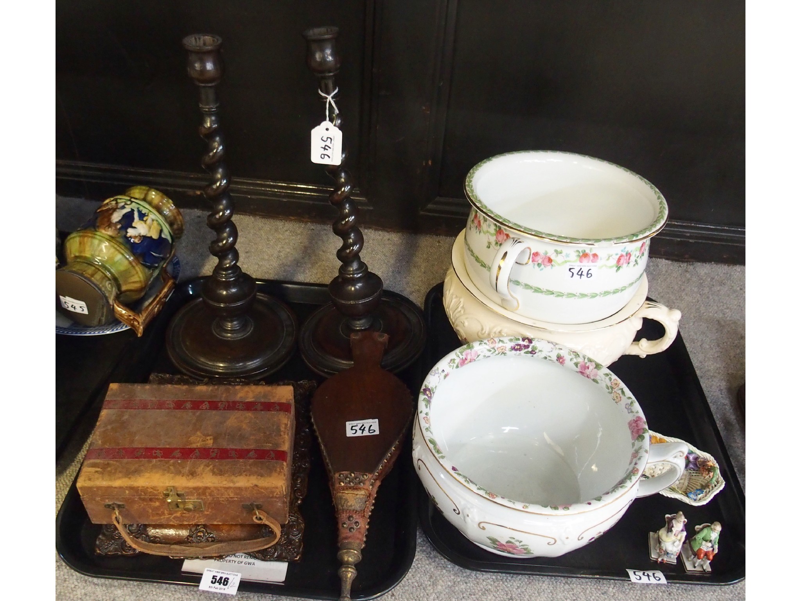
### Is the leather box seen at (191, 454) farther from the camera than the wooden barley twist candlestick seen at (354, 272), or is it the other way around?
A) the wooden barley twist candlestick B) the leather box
A) the wooden barley twist candlestick

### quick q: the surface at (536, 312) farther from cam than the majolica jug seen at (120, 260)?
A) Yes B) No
B) No

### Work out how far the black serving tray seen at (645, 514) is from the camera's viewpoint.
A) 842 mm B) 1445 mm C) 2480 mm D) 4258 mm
A) 842 mm

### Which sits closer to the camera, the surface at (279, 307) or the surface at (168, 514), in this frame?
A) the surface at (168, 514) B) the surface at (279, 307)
A) the surface at (168, 514)

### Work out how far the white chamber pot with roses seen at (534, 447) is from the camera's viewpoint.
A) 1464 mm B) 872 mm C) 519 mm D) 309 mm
B) 872 mm

